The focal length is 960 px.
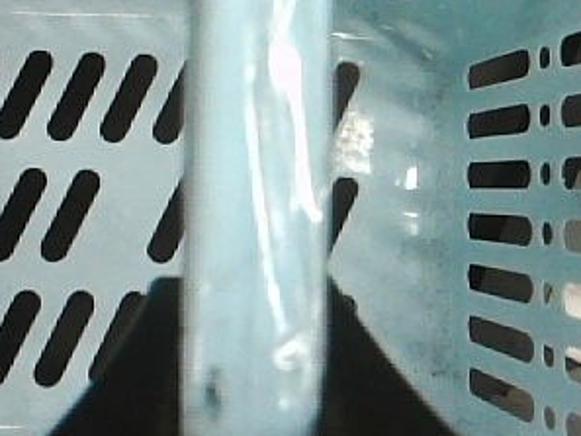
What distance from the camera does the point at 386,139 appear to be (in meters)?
0.34

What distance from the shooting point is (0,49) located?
32.0 centimetres

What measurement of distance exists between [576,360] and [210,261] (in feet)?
0.65

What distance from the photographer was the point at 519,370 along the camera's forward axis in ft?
0.96

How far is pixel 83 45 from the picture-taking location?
325 millimetres

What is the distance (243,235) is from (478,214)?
238mm

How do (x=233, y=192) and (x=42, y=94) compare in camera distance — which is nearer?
(x=233, y=192)

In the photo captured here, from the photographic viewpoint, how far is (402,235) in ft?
1.10

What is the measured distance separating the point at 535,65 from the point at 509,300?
71mm

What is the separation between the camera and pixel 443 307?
0.34m

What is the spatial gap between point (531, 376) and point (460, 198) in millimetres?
65

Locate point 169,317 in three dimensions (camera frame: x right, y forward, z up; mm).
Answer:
(-12, 98, -10)

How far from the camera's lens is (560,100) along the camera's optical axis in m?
0.27

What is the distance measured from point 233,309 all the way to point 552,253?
0.645ft

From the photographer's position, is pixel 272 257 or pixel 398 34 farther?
pixel 398 34

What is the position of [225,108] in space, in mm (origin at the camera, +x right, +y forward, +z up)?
(-6, 92, 10)

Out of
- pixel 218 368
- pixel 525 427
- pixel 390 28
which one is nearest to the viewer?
pixel 218 368

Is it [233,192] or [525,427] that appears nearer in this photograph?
[233,192]

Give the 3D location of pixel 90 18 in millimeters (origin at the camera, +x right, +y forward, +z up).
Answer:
(-69, 325, 68)

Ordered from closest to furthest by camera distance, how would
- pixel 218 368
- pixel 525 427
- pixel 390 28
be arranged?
1. pixel 218 368
2. pixel 525 427
3. pixel 390 28

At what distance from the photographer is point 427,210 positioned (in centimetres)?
33.7

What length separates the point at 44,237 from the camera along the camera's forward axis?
0.33m
